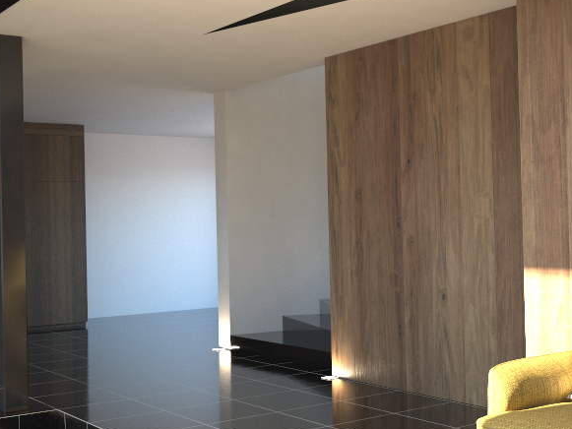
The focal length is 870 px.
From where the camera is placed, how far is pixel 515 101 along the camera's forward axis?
18.8ft

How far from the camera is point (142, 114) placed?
10.8m

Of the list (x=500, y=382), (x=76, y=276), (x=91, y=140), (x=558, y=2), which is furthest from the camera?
(x=91, y=140)

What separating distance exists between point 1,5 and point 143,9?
2.84 feet

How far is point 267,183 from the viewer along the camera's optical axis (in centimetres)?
930

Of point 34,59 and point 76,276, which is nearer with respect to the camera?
point 34,59

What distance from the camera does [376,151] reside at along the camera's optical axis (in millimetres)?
6859

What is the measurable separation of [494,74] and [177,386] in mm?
3483

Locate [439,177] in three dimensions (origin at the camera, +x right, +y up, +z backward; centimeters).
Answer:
(111, 27, -630)

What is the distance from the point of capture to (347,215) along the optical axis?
7166 mm

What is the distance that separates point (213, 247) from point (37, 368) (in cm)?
591

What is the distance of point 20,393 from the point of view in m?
6.26

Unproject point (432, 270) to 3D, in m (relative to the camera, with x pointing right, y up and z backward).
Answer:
(1.07, -0.41, -6.37)

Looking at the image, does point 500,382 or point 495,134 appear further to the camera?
point 495,134

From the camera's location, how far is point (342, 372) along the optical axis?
7243 millimetres

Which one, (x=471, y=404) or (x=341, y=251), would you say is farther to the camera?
(x=341, y=251)

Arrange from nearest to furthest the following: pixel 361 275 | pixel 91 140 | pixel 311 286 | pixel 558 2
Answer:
pixel 558 2 < pixel 361 275 < pixel 311 286 < pixel 91 140

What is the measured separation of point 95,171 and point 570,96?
935cm

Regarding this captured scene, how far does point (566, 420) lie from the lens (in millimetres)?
3298

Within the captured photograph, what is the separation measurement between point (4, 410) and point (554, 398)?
13.2 feet

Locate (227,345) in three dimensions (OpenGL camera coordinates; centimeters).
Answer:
(-61, -137, -911)

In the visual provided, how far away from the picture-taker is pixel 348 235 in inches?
282

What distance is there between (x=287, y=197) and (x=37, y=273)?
3.89 meters
